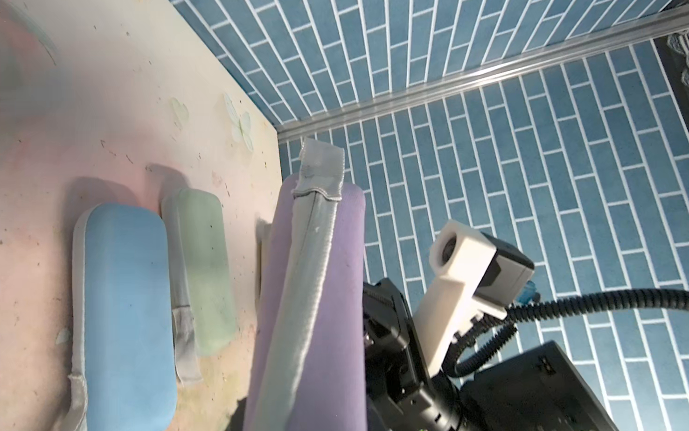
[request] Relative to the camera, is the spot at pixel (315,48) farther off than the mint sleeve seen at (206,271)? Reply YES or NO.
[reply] YES
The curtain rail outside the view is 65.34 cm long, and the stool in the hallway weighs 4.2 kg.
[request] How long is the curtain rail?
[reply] The curtain rail is 65.34 cm long.
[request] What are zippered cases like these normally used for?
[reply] They are normally used to store and protect small items.
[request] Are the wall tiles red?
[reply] No, they're blue.
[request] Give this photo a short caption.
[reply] Pastel cases beside a robot arm and tiled walls
